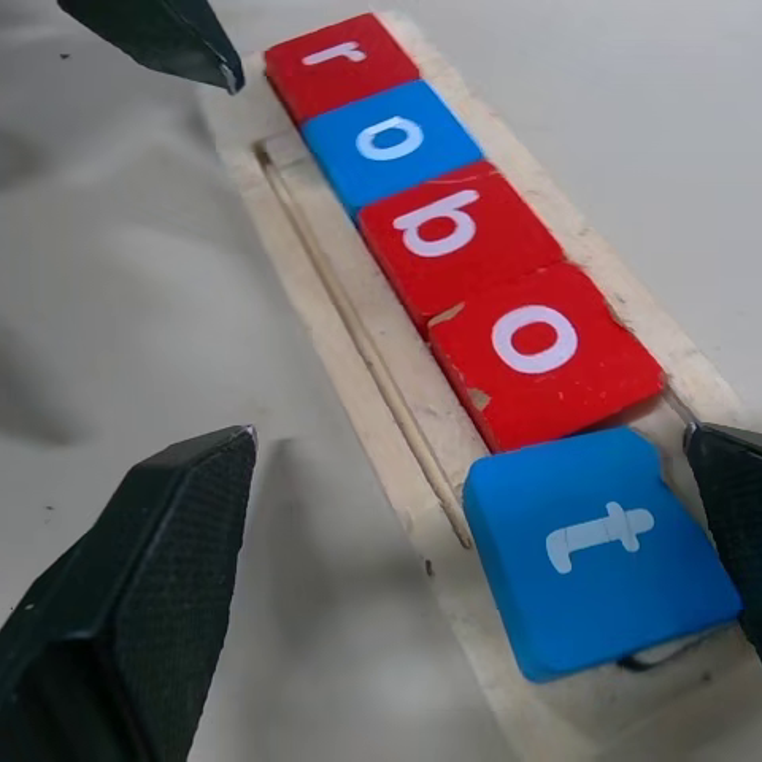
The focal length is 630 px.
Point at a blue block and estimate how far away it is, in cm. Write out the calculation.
Position in the image: (600, 567)
Edges: (563, 440), (635, 652)
Apparent size = √((635 − 563)² + (652 − 440)²) = 224 px
Real size ≈ 2.9 cm
Distance from the camera = focal length × real size / apparent size = 630 × 2.9 / 224 = 8.2 cm
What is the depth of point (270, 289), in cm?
13.1
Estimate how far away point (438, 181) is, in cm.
12.5
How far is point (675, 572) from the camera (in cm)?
8.2
